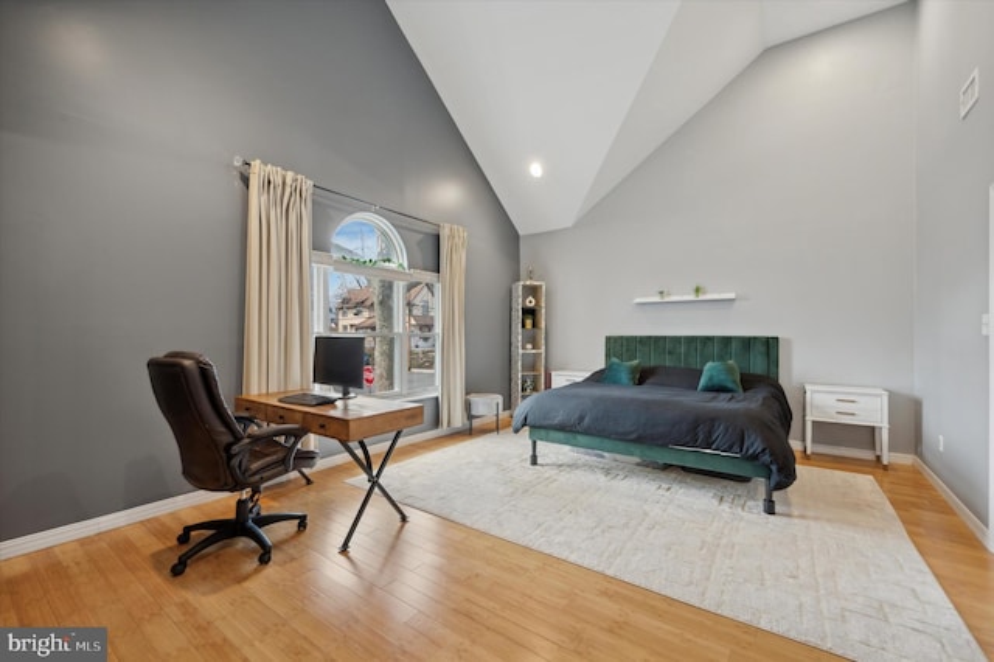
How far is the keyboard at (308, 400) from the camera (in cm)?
280.5
